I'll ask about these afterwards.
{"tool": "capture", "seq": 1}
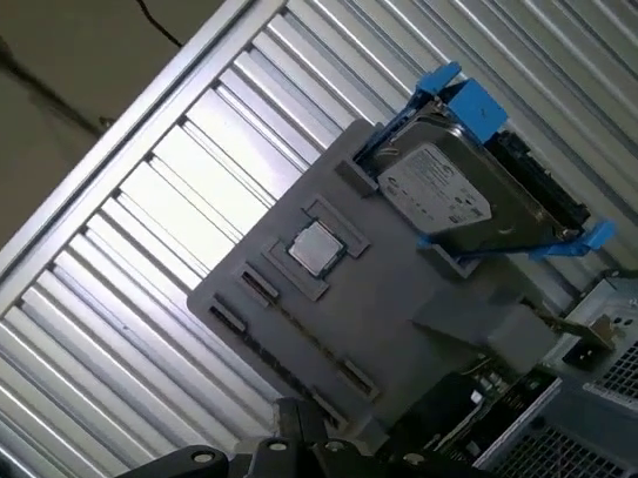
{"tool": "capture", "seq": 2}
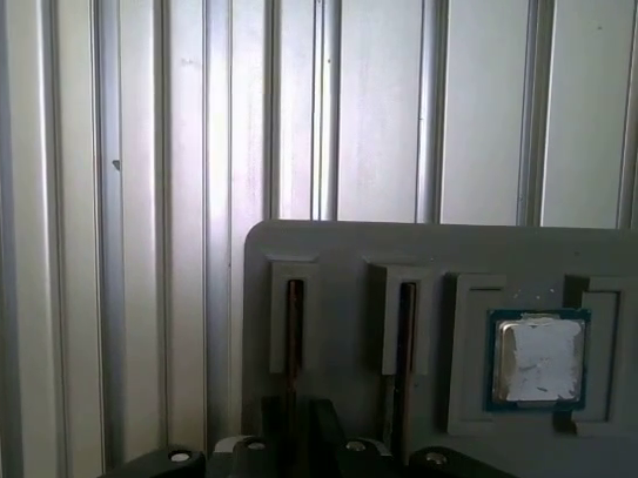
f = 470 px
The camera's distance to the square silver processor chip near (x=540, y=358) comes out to 16.0 cm.
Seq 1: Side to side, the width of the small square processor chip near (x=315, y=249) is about 3.5 cm.
